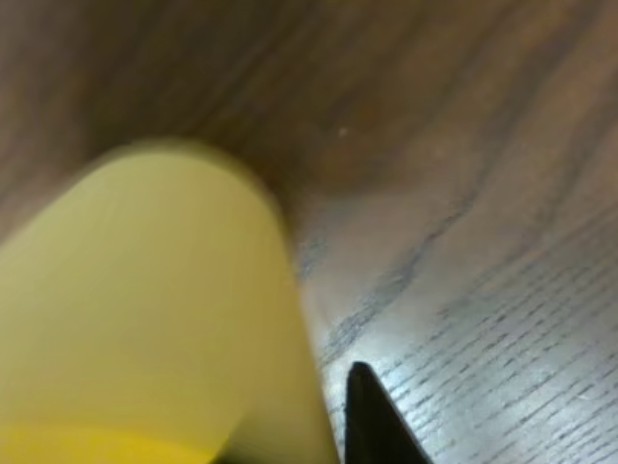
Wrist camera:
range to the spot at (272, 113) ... 5.2 inches.
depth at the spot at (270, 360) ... 5.9 inches.
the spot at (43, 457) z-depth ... 6.6 inches.
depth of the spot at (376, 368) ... 5.8 inches.
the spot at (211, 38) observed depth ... 5.0 inches.
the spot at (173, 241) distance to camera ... 5.6 inches.
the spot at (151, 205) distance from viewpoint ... 5.5 inches.
